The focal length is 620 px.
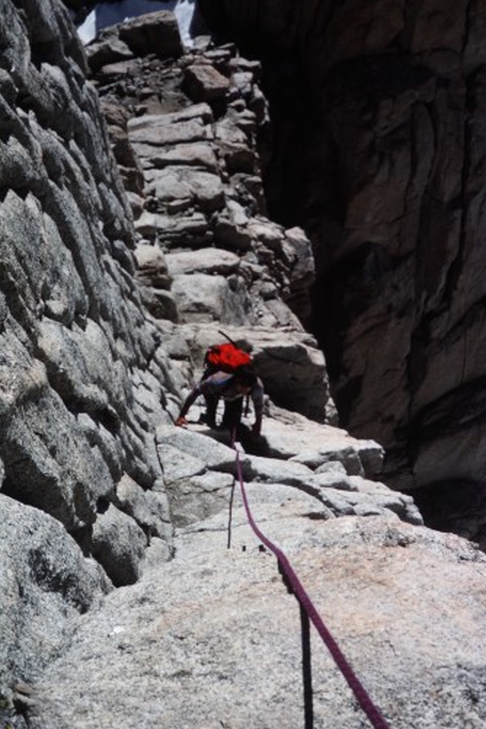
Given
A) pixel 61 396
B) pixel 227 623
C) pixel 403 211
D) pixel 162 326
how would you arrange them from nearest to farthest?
pixel 227 623
pixel 61 396
pixel 162 326
pixel 403 211

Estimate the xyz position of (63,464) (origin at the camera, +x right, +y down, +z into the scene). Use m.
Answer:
(-1.33, 0.74, 4.56)

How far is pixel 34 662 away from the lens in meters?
3.14

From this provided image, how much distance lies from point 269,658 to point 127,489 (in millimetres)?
3304

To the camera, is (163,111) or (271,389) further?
(163,111)

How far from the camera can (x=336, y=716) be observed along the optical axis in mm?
2722

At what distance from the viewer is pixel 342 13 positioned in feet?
78.0

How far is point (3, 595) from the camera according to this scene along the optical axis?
121 inches

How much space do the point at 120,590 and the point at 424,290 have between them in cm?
2317

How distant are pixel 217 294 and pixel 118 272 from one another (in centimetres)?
624

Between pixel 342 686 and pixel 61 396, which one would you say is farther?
pixel 61 396

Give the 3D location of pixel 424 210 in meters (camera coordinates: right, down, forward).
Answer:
(7.19, -6.12, 24.87)

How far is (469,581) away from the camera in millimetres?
3707

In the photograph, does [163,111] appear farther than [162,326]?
Yes

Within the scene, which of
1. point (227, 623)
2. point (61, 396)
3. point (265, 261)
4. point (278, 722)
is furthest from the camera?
point (265, 261)

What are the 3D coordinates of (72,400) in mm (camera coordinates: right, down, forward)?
(-1496, 319, 5397)

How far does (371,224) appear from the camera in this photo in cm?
2422

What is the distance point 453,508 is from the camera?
88.6 ft

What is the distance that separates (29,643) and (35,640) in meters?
0.06

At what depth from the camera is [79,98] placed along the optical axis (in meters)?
9.36

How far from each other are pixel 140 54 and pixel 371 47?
31.3 feet

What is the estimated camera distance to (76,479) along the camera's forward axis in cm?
469

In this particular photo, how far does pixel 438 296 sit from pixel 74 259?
21.5m
